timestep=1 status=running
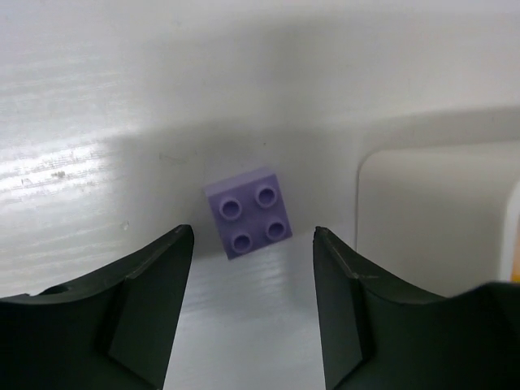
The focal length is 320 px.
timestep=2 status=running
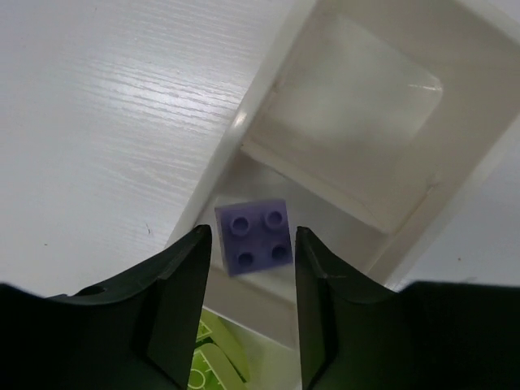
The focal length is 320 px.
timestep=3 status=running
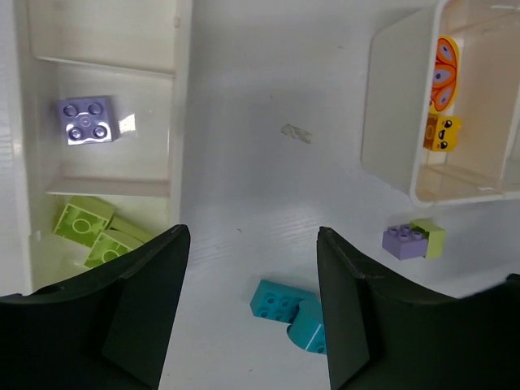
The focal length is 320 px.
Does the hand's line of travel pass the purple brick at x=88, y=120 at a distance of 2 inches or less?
nope

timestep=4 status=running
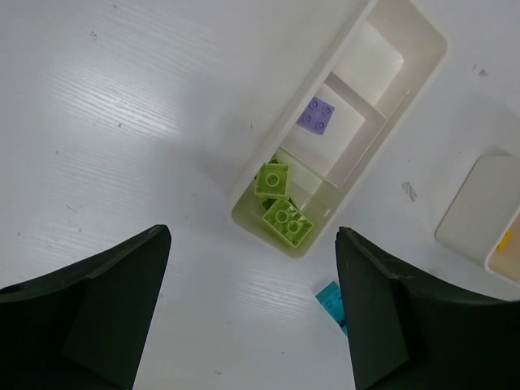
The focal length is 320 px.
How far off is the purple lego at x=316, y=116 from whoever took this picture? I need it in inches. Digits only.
13.1

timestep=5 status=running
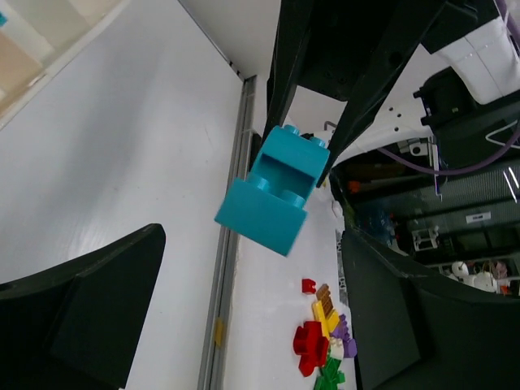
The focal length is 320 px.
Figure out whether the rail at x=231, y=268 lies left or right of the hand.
left

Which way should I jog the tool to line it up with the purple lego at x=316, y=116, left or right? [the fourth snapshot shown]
right

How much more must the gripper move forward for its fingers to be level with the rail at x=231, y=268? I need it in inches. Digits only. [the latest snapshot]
6.5

